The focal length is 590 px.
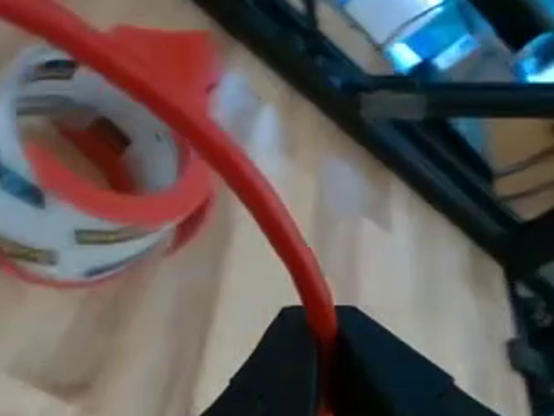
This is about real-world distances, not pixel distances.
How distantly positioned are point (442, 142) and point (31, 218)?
1.384 feet

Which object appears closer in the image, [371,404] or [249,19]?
[371,404]

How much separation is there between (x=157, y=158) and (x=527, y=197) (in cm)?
108.4

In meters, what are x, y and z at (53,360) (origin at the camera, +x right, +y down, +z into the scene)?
(-0.082, 0.056, 0.211)

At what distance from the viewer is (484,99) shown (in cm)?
44.2

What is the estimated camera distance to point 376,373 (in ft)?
0.241

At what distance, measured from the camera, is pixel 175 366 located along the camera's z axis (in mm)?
247

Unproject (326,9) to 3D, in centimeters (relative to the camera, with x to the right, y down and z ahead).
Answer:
(4.5, -18.4, 55.6)

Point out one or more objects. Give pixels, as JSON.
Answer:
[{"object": "red cord", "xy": [306, 289]}]

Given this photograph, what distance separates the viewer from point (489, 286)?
0.507 m

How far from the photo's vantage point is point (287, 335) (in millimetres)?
86

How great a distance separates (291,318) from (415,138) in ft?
1.439

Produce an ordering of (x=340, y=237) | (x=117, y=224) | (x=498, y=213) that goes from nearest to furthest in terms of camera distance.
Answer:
1. (x=117, y=224)
2. (x=340, y=237)
3. (x=498, y=213)

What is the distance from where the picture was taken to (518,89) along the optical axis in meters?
0.440

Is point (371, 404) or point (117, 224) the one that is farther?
point (117, 224)

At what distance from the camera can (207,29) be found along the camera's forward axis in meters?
0.409

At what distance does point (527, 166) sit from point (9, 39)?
1.163m

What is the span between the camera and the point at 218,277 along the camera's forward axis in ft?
0.960
